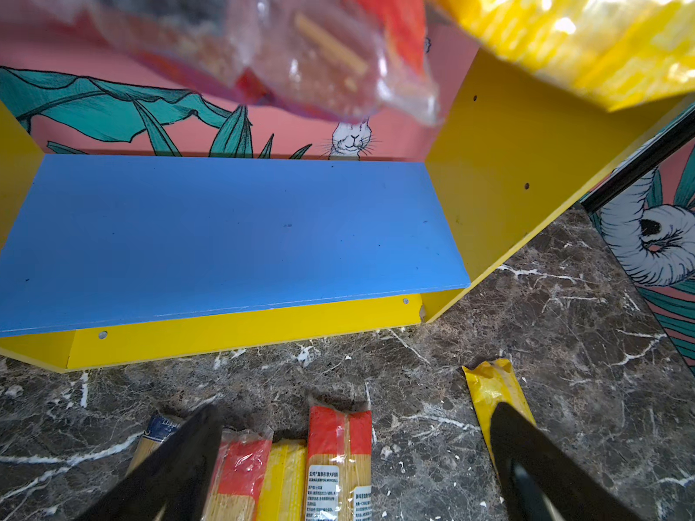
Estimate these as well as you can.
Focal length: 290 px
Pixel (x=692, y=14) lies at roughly 0.068 meters from the camera.
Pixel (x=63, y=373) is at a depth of 0.371 meters.
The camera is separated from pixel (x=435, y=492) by 0.371 meters.
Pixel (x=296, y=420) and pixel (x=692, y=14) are 0.435 meters apart.
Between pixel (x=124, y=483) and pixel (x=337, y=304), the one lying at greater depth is pixel (x=337, y=304).
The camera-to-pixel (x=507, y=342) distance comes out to 0.499 meters.
